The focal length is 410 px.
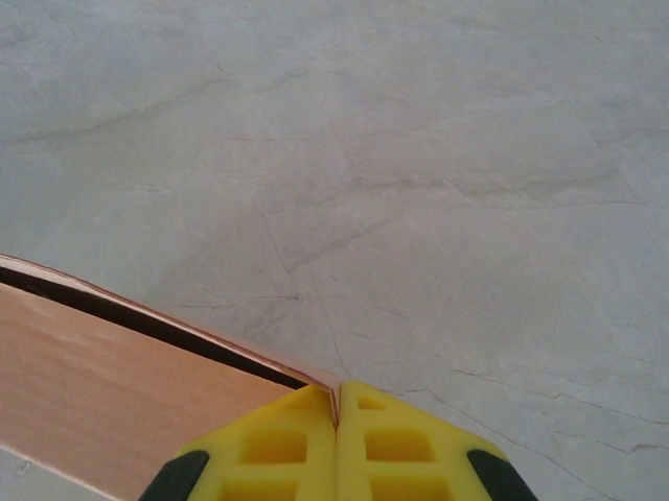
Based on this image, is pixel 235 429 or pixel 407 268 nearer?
pixel 235 429

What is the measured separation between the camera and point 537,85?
275mm

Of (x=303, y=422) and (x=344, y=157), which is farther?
(x=344, y=157)

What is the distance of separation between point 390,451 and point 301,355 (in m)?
0.144

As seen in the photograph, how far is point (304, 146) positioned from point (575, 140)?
0.170m

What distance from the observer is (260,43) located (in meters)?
0.324

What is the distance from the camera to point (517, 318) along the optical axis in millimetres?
209

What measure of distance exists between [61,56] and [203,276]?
258 mm

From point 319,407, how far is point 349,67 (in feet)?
0.912

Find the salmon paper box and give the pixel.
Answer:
(125, 391)

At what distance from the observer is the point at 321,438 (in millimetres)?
67

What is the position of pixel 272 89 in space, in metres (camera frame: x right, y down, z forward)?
(-0.042, -0.119, 0.300)

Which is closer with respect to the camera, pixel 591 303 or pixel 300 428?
pixel 300 428

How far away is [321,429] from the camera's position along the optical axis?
70mm

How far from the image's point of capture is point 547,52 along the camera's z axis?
287mm

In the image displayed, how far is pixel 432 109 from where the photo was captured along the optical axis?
0.904 ft

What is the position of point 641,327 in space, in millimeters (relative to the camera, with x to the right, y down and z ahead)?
(154, 37, 201)

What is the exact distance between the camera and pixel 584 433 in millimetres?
184
